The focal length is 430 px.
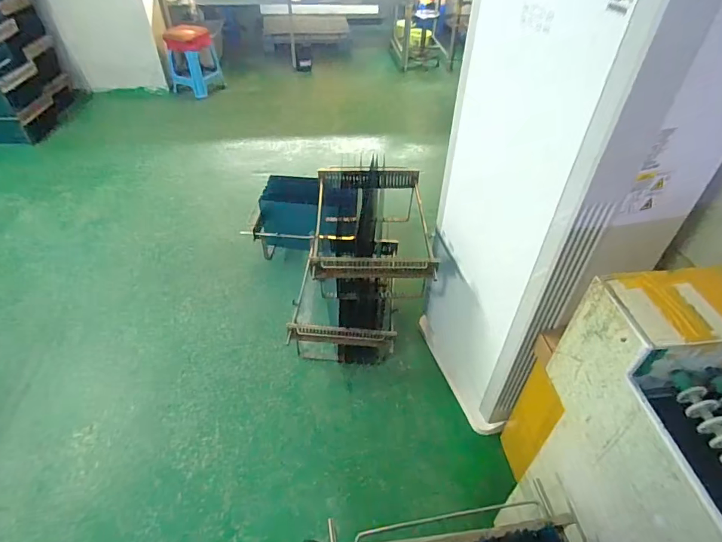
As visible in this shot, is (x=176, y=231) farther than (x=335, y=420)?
Yes

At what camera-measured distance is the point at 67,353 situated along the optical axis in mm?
1800

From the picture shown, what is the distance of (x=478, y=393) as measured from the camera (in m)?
1.536

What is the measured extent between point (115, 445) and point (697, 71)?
76.77 inches

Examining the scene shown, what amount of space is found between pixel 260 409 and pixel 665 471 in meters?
1.369

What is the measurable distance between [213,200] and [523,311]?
2.007 m

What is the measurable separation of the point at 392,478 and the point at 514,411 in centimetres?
48.0

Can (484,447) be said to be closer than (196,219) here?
Yes

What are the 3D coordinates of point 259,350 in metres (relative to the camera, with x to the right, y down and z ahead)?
(-0.432, 0.335, 1.810)

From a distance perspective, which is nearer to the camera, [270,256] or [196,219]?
[270,256]

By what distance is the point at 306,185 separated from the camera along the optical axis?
2113mm

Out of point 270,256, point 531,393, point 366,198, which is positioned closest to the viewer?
point 531,393

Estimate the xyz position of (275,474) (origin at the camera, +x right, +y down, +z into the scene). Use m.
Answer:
(-0.293, 0.699, 1.476)

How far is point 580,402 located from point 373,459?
3.140 ft

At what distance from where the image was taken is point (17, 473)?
1.464 meters

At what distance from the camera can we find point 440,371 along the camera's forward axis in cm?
177.6

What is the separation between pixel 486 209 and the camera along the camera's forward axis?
1228 millimetres

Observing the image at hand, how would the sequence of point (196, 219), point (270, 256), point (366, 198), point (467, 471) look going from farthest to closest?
point (196, 219), point (270, 256), point (366, 198), point (467, 471)

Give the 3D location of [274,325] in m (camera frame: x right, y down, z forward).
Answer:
(-0.385, 0.242, 1.891)

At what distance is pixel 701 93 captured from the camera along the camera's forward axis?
781 millimetres

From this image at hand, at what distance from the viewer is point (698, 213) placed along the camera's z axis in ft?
3.499

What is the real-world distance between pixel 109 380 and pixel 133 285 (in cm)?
56.2

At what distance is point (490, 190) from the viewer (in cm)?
119.0
